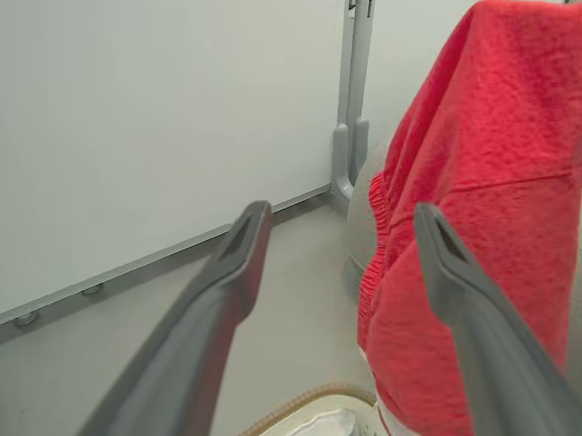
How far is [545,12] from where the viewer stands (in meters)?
0.116

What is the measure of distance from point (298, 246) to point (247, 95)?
1.174ft

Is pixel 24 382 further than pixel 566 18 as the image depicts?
Yes

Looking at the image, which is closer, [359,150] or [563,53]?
[563,53]

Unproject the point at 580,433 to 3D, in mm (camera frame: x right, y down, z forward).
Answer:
(42, 32, 48)

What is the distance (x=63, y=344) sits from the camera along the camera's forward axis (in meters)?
0.653

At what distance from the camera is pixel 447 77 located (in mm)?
147

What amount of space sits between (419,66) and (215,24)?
55.3cm

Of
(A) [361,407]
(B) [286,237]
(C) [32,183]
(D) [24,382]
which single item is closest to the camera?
(A) [361,407]

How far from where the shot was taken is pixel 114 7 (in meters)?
0.472

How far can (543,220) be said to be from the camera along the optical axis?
0.405 feet

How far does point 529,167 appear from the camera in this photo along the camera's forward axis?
122mm

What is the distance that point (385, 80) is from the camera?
826 mm

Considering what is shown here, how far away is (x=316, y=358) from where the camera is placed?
0.616 meters

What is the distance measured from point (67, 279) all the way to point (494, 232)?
68.4cm

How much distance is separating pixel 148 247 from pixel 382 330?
61.3cm

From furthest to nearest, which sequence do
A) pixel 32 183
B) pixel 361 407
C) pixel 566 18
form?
pixel 32 183, pixel 361 407, pixel 566 18

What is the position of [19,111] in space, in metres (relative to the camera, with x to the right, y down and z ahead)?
(-0.346, -0.137, 0.477)

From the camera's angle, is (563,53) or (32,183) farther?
(32,183)

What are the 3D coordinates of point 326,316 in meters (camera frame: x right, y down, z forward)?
(0.068, 0.183, 0.681)

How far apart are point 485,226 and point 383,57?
0.766m

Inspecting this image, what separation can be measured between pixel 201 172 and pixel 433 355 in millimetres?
587

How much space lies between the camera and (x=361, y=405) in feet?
1.350
